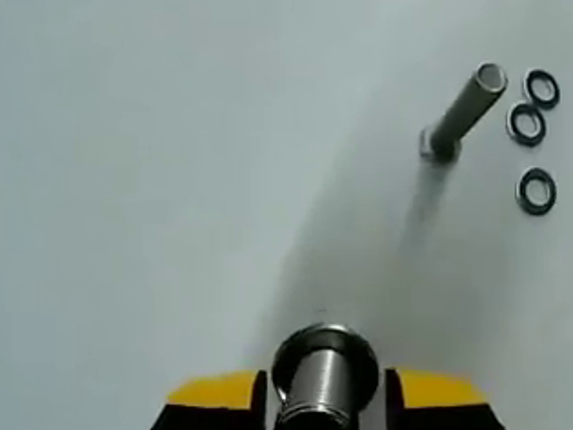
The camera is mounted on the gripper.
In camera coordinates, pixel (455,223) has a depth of 138mm.
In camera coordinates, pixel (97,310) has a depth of 156mm.
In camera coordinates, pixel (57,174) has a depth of 166mm.
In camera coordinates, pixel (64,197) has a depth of 164mm.
